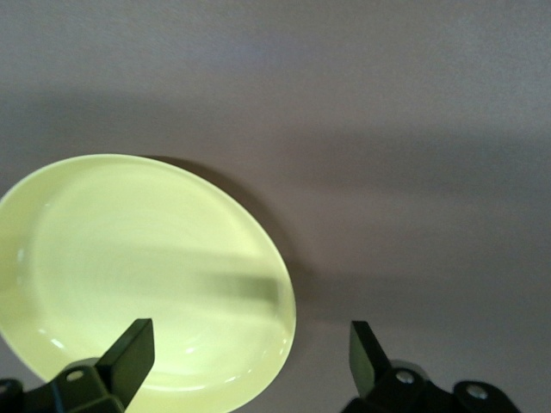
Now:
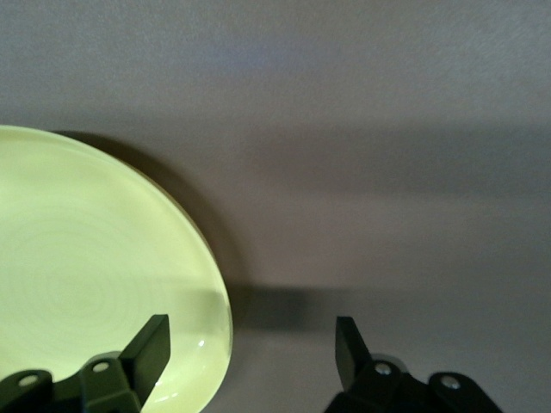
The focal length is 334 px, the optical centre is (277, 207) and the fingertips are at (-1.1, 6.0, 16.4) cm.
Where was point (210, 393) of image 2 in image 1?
[273, 373]
